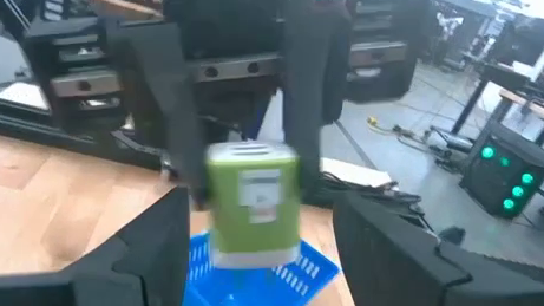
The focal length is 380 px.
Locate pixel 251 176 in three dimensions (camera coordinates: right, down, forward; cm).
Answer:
(-0.7, 0.8, 12.7)

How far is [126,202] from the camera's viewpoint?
1.527ft

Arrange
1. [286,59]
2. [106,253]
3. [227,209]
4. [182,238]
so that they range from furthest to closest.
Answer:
[286,59]
[227,209]
[182,238]
[106,253]

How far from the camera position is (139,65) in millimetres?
155

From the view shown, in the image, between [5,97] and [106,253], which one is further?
[5,97]

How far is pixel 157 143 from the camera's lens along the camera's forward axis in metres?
0.18

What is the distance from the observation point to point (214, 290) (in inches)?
15.38

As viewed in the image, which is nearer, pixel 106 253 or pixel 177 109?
pixel 106 253

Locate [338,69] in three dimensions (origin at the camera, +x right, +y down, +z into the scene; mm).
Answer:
(30, -39, 179)

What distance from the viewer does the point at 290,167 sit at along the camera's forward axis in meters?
0.13

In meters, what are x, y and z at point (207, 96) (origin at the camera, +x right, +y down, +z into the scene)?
(-0.034, -0.030, 0.198)

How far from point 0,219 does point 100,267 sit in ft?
1.32

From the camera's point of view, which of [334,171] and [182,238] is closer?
[182,238]

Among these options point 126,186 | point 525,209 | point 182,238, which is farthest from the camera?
point 525,209

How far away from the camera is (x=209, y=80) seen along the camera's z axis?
0.617 feet

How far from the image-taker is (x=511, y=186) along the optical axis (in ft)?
10.69

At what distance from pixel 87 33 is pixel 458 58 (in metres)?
4.90

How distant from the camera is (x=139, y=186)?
504mm

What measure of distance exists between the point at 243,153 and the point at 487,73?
4.47 m

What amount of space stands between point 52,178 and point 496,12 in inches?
192.47

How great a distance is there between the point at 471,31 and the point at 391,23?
4834mm

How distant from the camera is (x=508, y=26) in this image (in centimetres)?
391.1

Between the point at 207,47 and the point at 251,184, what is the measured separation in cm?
8.7
